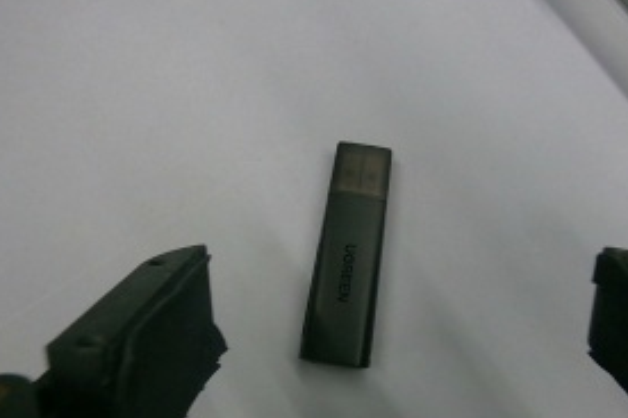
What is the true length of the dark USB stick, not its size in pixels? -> 5.9 cm
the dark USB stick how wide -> 1.6 cm
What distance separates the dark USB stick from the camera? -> 12.7 cm
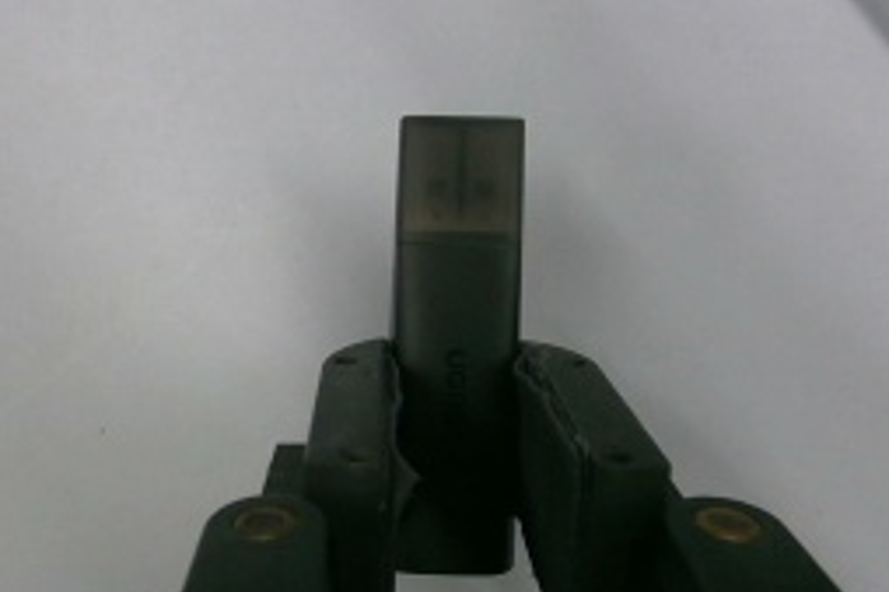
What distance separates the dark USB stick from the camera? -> 8.6 cm
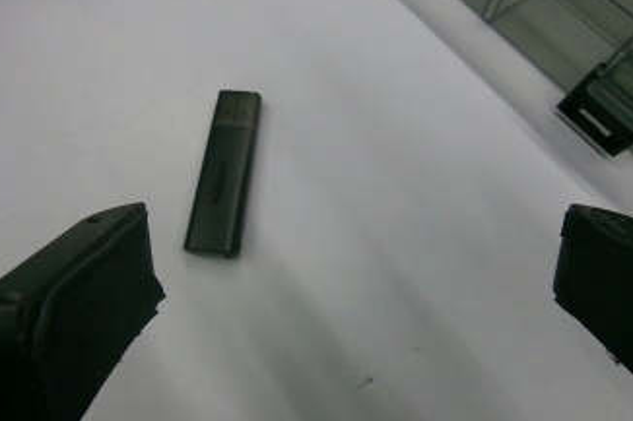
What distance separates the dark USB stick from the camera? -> 13.8 cm
